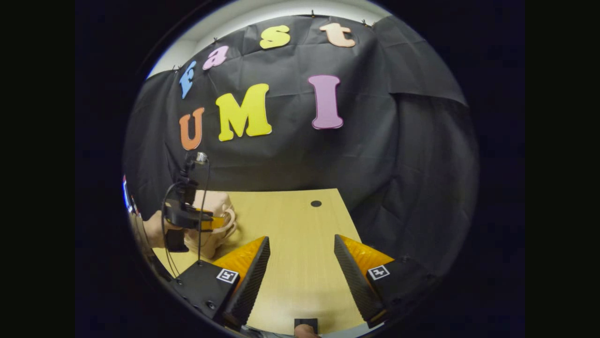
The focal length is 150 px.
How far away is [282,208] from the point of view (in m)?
0.737

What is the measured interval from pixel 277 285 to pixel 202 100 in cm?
107.6

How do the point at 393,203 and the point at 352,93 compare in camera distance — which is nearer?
the point at 352,93

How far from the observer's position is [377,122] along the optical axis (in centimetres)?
71.0

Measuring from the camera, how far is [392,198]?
856mm

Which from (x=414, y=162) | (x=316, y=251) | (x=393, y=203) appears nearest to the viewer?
(x=316, y=251)

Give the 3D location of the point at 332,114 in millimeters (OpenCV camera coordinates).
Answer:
(178, -392, 698)

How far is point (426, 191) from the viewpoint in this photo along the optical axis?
562 millimetres

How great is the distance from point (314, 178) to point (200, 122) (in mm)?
795

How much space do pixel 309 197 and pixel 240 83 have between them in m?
0.814

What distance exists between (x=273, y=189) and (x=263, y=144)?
305mm

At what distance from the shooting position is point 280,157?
2.660ft

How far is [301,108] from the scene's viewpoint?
0.687 meters

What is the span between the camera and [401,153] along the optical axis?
0.719 meters

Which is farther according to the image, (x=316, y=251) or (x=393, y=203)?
(x=393, y=203)

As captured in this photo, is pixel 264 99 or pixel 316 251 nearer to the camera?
pixel 316 251

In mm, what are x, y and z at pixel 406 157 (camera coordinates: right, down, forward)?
(602, -163, 688)

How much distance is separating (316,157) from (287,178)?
0.213m

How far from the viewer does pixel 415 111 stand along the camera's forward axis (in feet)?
1.700

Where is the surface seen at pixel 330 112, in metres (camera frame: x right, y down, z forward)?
(0.165, -0.403, 0.692)

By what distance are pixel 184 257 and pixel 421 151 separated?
3.869 ft

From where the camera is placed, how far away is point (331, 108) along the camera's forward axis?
68.3cm

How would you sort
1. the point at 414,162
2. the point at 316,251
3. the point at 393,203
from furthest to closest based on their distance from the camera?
the point at 393,203 → the point at 414,162 → the point at 316,251
